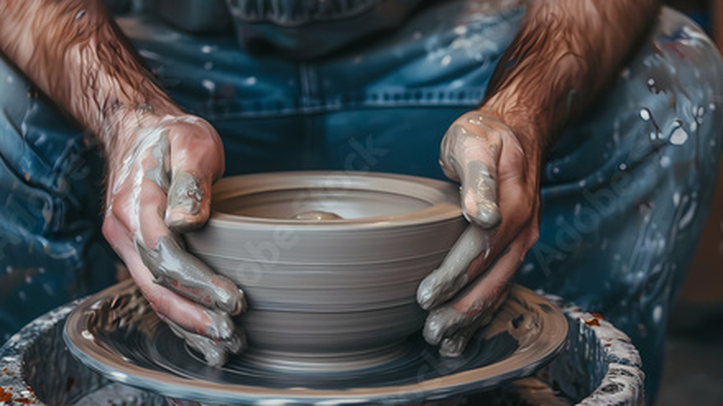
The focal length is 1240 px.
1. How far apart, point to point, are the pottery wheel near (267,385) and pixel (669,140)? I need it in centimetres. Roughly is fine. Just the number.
56
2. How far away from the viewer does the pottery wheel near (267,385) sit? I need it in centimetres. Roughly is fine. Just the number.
93
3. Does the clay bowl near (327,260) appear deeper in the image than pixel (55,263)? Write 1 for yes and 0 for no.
0
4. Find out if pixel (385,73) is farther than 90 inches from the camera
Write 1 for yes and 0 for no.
0
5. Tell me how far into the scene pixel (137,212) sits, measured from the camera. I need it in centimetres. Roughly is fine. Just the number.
93
